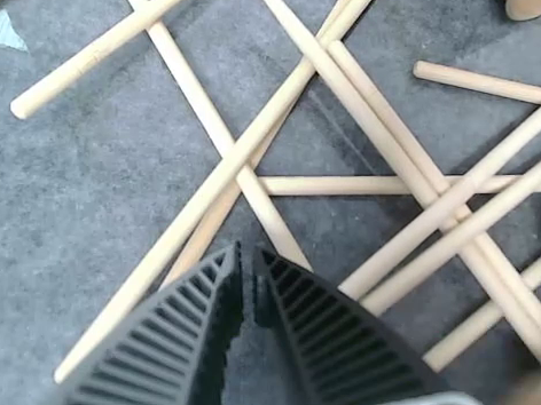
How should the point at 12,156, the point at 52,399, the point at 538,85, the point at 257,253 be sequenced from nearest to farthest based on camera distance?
the point at 52,399
the point at 257,253
the point at 12,156
the point at 538,85

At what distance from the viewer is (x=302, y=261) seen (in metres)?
0.142

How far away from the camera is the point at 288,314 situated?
0.104 meters

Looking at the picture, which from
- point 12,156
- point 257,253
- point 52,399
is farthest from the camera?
point 12,156

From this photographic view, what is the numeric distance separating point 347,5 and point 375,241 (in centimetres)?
7.8

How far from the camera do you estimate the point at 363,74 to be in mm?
154

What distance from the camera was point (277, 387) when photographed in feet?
0.472

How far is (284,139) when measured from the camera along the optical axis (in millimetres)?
160

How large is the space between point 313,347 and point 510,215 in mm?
99

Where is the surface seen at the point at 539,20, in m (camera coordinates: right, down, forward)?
(0.095, -0.065, 0.179)

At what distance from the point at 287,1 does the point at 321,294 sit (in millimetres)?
105

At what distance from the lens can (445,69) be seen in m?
0.166

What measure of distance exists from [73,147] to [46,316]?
1.87 inches

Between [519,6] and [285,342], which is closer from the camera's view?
[285,342]

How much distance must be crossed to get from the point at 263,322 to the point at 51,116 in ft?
0.291

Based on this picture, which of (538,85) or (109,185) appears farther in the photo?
(538,85)

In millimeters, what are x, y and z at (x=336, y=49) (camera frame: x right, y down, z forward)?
(20, -46, 154)

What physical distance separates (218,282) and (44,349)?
0.059 m

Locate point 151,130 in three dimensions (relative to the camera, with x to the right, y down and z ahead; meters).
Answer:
(-0.036, -0.022, 0.155)

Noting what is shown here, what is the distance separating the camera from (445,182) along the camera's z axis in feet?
0.485

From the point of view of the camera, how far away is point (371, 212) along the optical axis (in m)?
0.158

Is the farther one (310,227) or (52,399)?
(310,227)

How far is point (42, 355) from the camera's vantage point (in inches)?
5.48
